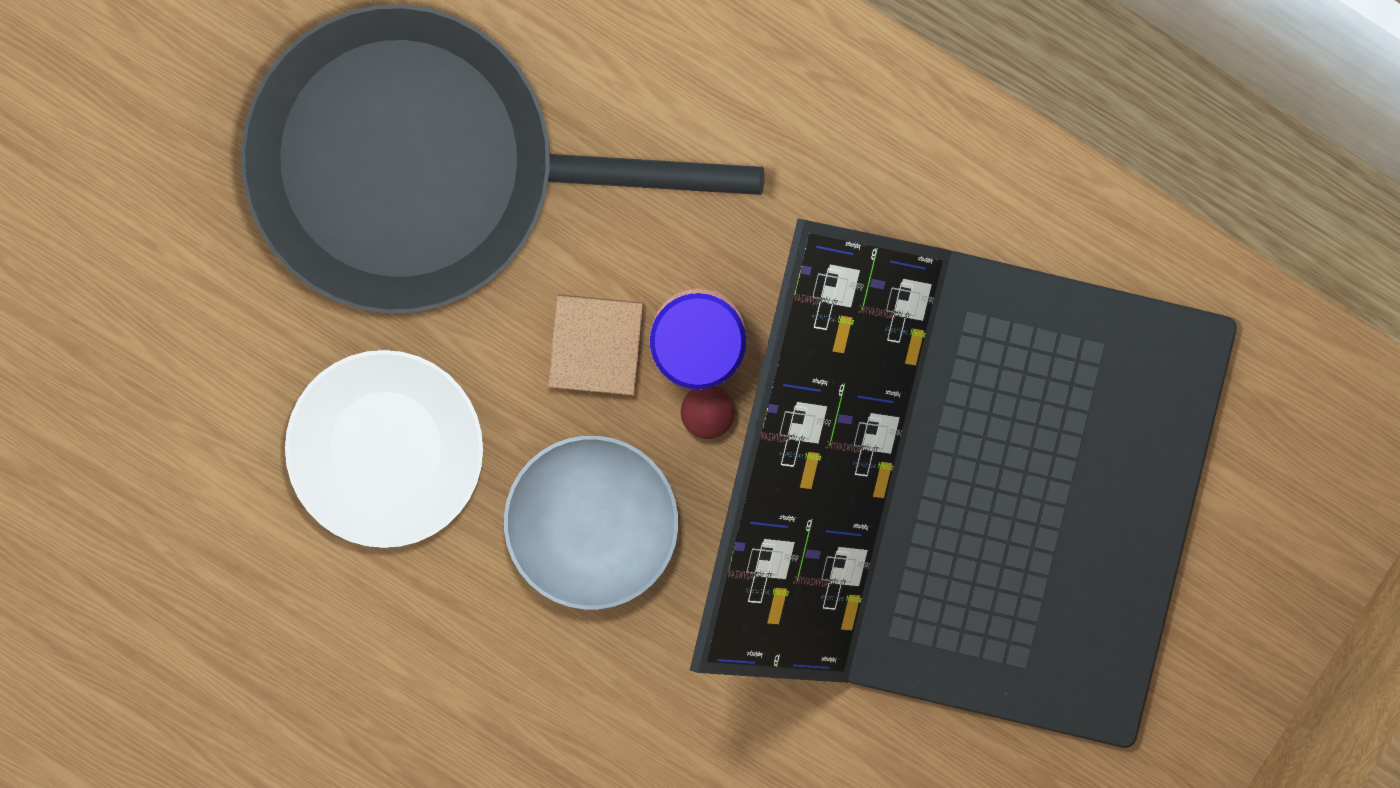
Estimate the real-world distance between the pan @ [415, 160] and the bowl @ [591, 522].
0.32 meters

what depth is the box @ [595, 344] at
3.94 meters

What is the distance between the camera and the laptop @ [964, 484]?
3.96 meters

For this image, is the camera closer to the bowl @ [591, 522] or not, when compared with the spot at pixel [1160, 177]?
Yes

